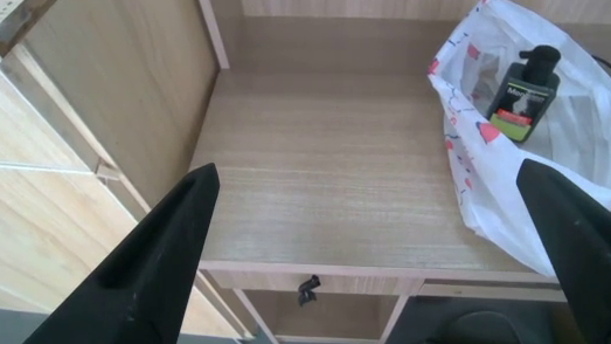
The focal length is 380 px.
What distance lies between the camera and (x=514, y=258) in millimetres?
402

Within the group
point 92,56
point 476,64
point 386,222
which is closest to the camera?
point 92,56

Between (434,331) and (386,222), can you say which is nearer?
(386,222)

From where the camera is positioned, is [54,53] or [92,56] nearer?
[54,53]

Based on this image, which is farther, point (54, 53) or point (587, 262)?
point (54, 53)

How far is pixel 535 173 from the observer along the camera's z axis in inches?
4.52

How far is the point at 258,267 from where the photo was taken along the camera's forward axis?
437mm

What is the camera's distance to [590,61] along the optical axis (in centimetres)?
49.0

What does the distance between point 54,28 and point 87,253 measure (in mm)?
359

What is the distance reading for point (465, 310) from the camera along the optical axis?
3.399ft

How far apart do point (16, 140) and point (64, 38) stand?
10.3cm

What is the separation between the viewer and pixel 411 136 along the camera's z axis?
1.722 feet

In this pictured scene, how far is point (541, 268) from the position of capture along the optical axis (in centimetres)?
38.1

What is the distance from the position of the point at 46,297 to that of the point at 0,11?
2.414 ft

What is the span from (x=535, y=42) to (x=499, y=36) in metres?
0.047

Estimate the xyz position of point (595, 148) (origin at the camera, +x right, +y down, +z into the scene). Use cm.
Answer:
(36.1, -3.0, 46.5)

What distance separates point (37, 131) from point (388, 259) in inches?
13.75

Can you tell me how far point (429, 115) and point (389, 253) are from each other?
225 millimetres

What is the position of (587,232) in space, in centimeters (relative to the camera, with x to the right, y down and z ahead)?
(6.8, 1.4, 8.9)

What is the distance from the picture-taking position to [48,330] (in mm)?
73

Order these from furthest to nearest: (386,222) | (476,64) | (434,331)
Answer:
(434,331) > (476,64) > (386,222)

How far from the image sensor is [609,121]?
0.459m

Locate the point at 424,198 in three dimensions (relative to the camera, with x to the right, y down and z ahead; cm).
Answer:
(14.5, 3.3, 46.6)
